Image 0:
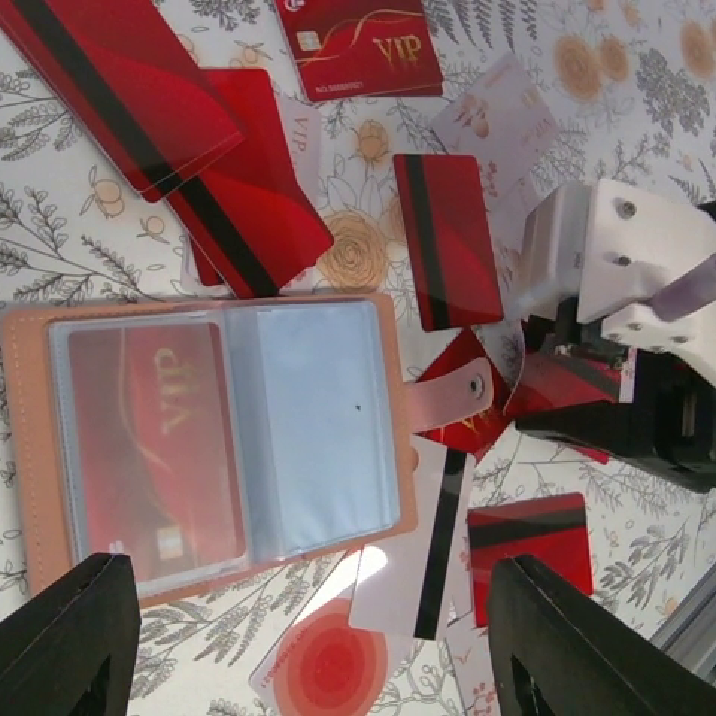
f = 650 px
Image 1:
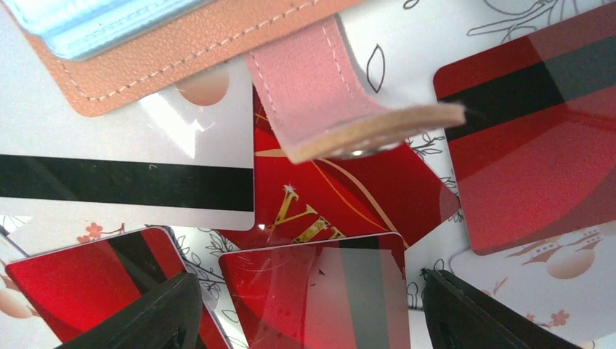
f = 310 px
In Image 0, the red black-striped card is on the left.
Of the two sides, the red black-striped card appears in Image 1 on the right.
